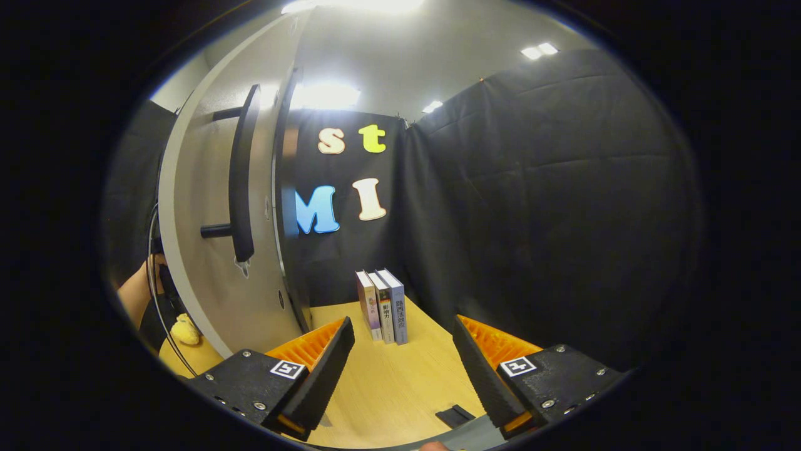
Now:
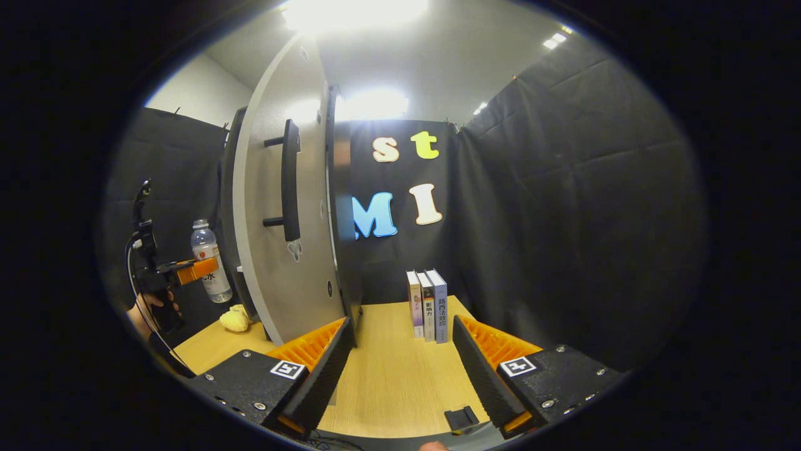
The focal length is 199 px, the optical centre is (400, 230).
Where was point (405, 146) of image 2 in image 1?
[351, 138]
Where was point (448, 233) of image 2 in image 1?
[392, 230]
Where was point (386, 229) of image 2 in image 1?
[328, 225]
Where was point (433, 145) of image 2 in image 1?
[380, 139]
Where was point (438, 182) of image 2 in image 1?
[383, 177]
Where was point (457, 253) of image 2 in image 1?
[402, 250]
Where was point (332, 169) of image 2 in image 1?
[280, 159]
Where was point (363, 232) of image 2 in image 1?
[304, 228]
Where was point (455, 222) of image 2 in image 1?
[399, 219]
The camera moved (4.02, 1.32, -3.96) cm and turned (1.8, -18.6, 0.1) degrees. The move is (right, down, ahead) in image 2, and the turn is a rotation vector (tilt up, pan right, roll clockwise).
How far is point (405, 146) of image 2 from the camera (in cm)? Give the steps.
In image 1: (351, 138)
Lens distortion: too large to triangulate
Depth by eye ≈ 127.5 cm
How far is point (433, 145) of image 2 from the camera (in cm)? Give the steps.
In image 1: (380, 139)
Lens distortion: too large to triangulate
Depth by eye ≈ 130.9 cm
